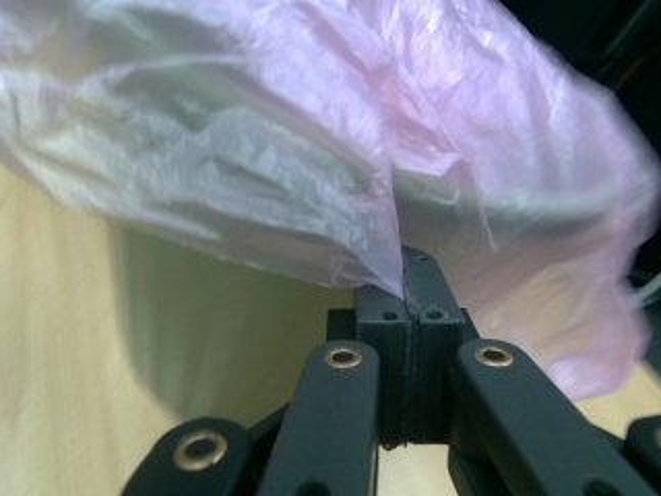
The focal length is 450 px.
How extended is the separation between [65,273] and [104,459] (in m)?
0.12

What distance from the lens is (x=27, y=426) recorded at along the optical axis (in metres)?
0.21

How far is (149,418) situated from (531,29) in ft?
5.15

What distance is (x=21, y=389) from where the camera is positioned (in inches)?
8.84

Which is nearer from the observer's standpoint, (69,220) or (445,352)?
(445,352)

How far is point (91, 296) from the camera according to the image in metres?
0.27

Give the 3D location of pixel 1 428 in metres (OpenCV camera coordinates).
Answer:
(-0.149, 0.082, 0.210)

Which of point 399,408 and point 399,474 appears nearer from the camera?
point 399,408

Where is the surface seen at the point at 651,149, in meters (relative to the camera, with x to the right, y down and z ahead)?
(1.116, -0.341, 1.495)

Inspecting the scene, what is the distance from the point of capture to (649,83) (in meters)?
1.58

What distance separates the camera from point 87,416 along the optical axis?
22.5 cm

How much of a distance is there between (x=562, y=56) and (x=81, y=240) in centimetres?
156.9

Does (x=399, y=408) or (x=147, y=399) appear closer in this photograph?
(x=399, y=408)

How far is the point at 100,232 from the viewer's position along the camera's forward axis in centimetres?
30.5

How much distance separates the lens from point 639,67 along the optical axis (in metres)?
1.64

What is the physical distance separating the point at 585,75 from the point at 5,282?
2.06m

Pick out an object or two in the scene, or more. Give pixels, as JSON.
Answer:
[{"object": "bag", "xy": [277, 133]}]

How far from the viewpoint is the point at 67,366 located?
238mm
